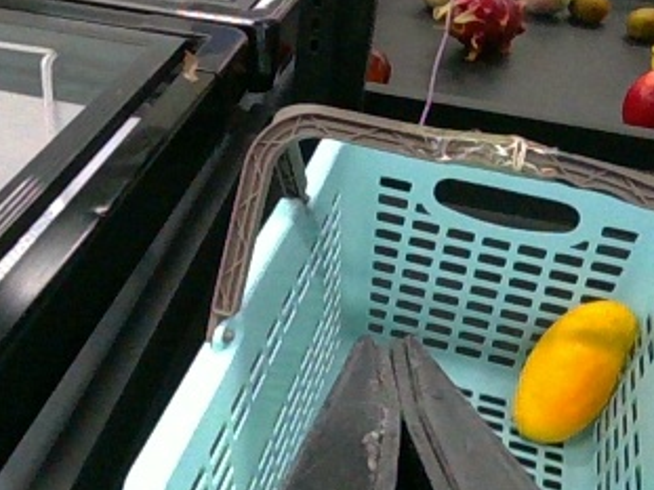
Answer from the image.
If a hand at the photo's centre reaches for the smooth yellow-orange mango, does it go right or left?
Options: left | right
right
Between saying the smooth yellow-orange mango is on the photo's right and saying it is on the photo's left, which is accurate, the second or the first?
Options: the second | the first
the first
